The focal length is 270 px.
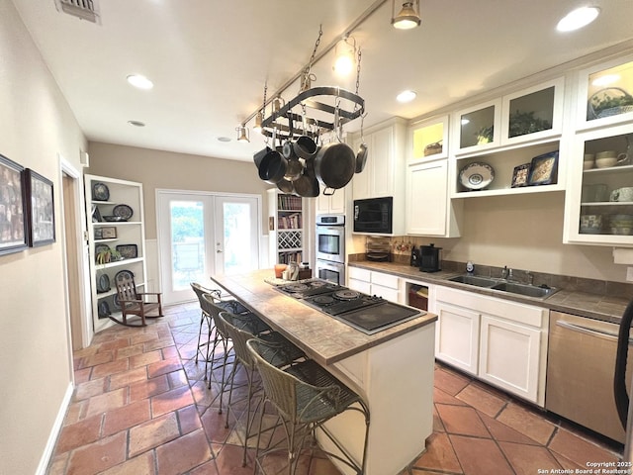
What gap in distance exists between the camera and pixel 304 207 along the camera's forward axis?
17.3 feet

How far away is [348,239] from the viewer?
3.60m

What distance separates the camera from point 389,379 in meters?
1.41

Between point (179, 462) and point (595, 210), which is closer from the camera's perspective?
point (179, 462)

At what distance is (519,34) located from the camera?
164 centimetres

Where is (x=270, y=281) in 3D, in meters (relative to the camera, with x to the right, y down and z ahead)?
(-0.42, 0.40, 2.45)

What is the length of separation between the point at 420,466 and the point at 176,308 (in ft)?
13.3

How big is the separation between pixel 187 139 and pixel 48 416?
321 centimetres

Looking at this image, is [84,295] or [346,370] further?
[84,295]

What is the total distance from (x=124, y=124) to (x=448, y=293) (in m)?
4.00

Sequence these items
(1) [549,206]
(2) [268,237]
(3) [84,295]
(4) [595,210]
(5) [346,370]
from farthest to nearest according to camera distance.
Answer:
(2) [268,237] → (3) [84,295] → (1) [549,206] → (4) [595,210] → (5) [346,370]

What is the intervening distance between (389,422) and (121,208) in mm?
4321

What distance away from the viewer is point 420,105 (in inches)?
107

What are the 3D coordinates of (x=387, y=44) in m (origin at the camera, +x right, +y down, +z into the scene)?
(0.45, -1.24, 1.72)

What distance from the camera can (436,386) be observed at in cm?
236

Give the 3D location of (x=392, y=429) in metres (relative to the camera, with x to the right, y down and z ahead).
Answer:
(0.41, 1.05, 1.46)

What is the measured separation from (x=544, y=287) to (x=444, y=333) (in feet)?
3.05

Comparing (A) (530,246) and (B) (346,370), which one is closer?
(B) (346,370)

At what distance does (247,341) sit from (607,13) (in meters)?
2.63

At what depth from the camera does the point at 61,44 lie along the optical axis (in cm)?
173

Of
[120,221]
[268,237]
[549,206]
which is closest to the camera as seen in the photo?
[549,206]

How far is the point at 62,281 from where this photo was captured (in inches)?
85.5

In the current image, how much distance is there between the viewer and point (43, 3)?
1418 millimetres
